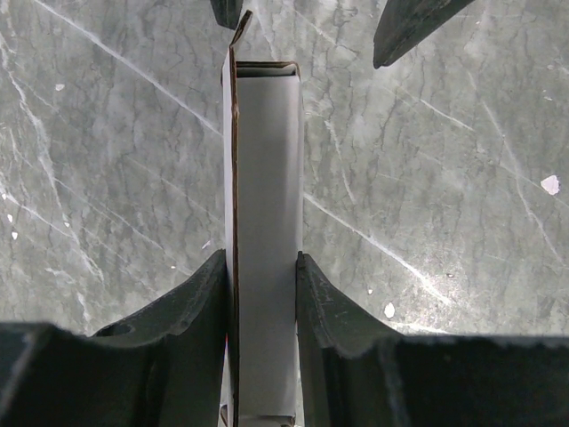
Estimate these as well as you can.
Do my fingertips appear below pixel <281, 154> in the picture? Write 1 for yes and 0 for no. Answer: 1
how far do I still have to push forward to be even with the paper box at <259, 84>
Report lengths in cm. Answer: roughly 3.2 centimetres
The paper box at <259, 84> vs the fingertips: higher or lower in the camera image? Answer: higher
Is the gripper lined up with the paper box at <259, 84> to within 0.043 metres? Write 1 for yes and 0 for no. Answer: 0
